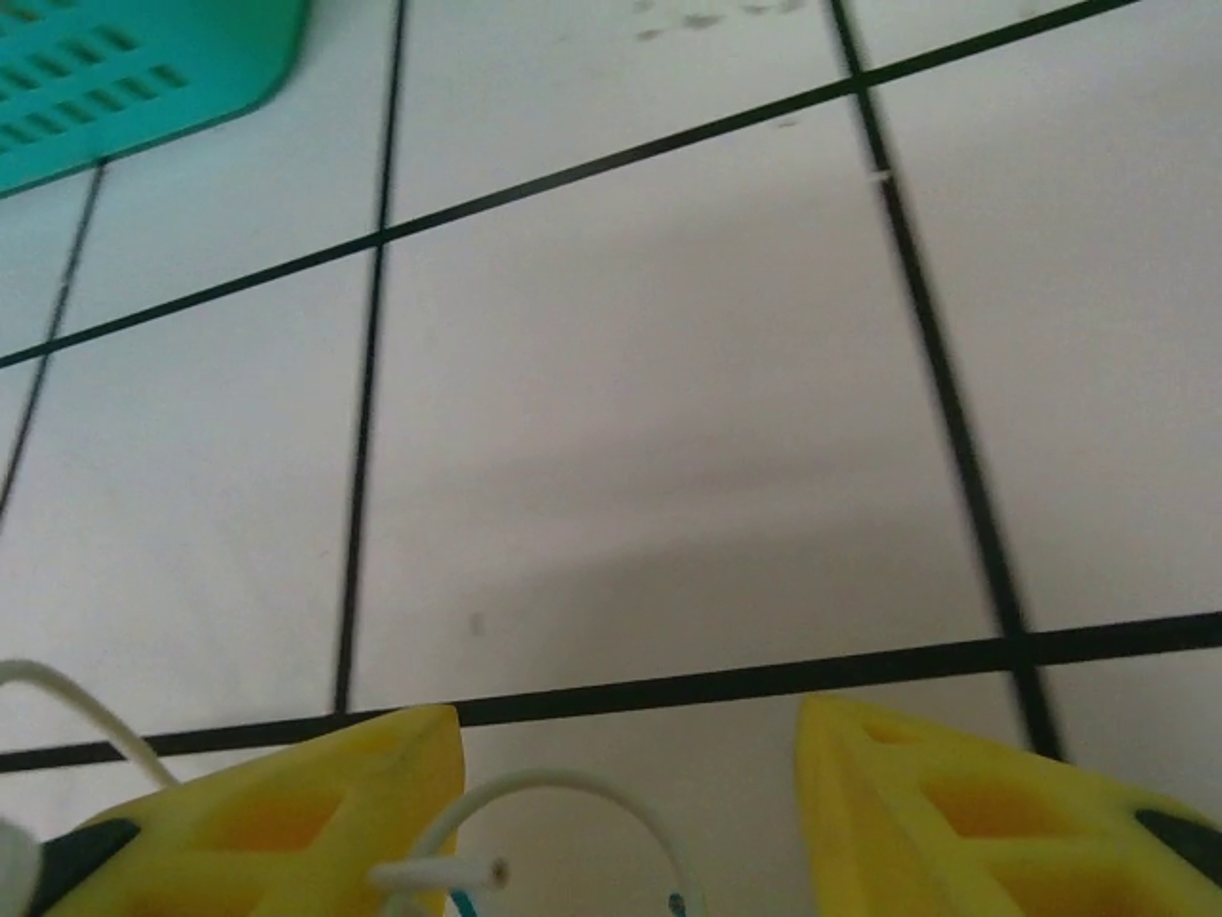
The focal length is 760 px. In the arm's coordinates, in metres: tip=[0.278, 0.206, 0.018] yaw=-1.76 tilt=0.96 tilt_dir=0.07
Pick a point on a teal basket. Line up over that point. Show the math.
Teal basket: pixel (104, 77)
Going straight down, the gripper lands at: (654, 752)
Gap right in the image ≈ -0.121 m
Gap up in the image ≈ 0.151 m
Image right, in the arm's axes = (cos(yaw), sin(yaw)) = (cos(-1.76), sin(-1.76)) = (-0.188, -0.982)
Image up, in the arm's axes = (-sin(yaw), cos(yaw)) = (0.982, -0.188)
Move = gap right × image right + gap up × image up = -0.121 × (-0.188, -0.982) + 0.151 × (0.982, -0.188) = (0.171, 0.090) m
New position = tip + move = (0.278, 0.206) + (0.171, 0.090) = (0.449, 0.296) m
Length of the move = √(0.171² + 0.090²) = 0.193 m
Already lined up (within 0.02 m)? 0.193 ≥ 0.02, so no
